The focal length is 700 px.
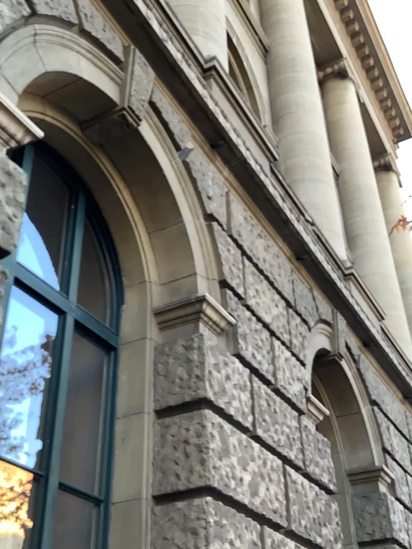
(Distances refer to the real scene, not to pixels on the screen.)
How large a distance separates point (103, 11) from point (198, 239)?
1.63 m

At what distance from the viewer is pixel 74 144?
14.7ft

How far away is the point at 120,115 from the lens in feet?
14.8

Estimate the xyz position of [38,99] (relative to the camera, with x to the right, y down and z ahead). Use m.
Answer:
(-0.98, -1.03, 4.08)

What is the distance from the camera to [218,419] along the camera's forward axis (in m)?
4.36

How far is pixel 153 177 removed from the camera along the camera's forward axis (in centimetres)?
475

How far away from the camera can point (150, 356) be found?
4445 mm

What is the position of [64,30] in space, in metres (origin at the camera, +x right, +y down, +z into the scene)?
(-0.81, -1.39, 3.96)

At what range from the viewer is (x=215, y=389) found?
444 centimetres

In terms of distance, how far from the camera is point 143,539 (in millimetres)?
3823

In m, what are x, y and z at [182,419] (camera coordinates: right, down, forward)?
(-0.14, 0.84, 4.11)

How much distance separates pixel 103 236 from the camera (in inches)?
189

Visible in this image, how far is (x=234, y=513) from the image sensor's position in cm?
412
